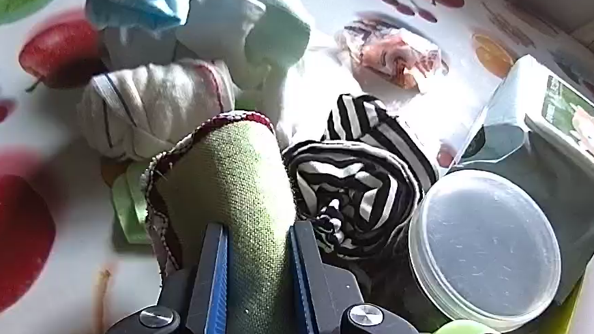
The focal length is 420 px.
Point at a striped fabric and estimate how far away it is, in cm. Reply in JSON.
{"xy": [359, 185], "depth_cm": 18.4}
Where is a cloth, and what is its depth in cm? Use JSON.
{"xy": [136, 114], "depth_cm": 19.4}
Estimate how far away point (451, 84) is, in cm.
31.3
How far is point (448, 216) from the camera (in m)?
0.146
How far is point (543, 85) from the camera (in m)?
0.217
